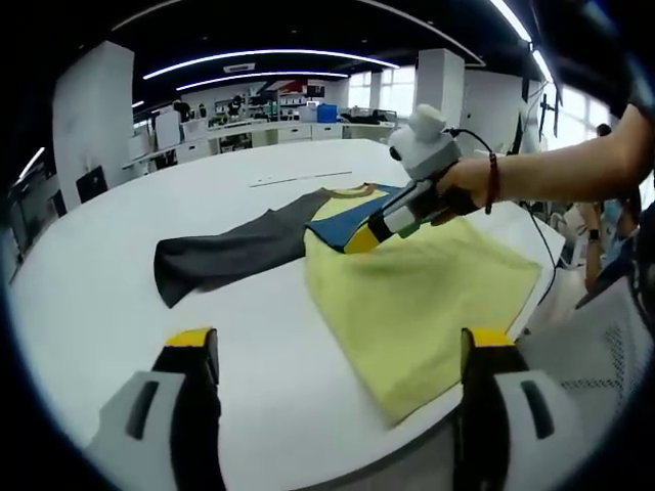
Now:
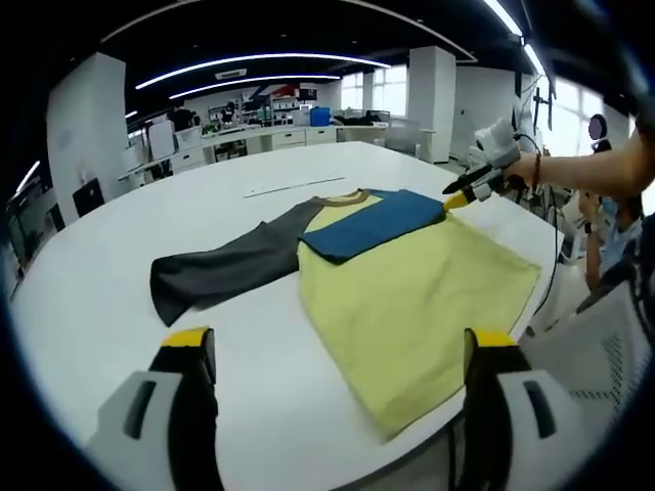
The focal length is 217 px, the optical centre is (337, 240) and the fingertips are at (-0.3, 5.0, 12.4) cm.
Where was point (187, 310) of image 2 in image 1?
[191, 291]
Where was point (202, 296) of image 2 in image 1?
[207, 277]
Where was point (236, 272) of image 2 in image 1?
[243, 256]
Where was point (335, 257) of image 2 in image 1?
[341, 246]
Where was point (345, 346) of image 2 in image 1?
[350, 331]
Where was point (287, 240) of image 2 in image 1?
[294, 228]
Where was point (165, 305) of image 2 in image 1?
[168, 286]
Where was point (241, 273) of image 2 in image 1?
[247, 257]
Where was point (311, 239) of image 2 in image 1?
[318, 228]
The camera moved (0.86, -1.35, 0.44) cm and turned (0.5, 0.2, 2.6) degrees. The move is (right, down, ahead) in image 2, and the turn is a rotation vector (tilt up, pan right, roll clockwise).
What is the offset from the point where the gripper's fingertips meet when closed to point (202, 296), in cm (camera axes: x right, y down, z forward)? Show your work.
In image 1: (207, 277)
Lens distortion: too large to triangulate
Depth: about 22.9 cm
Right of the camera: about -17.2 cm
Down from the camera: about 7.1 cm
Offset = (right, down, depth) - fingertips = (-17.2, 7.1, 22.9) - (-0.3, 5.0, 12.4) = (-16.9, 2.1, 10.5) cm
Would closing now pinch that exact spot? no
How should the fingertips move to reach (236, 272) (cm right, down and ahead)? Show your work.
In image 1: (243, 256)
Lens distortion: too large to triangulate
Depth: about 27.4 cm
Right of the camera: about -13.9 cm
Down from the camera: about 4.5 cm
Offset = (right, down, depth) - fingertips = (-13.9, 4.5, 27.4) - (-0.3, 5.0, 12.4) = (-13.6, -0.5, 15.0) cm
Would closing now pinch that exact spot? no
